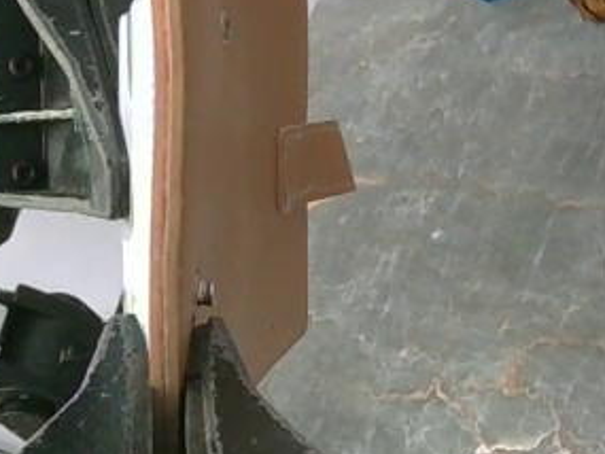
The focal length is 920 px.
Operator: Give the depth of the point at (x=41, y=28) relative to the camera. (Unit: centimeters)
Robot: 21.9
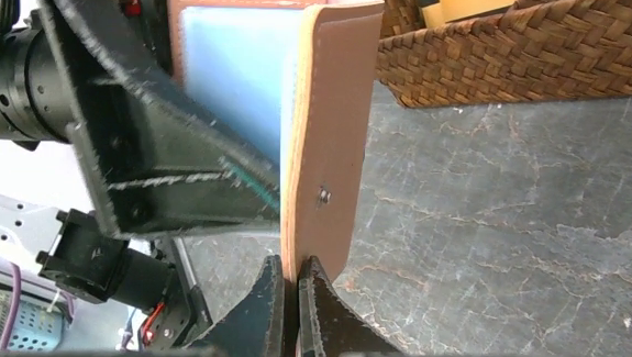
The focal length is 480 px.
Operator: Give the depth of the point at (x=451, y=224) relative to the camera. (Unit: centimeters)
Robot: 31.1
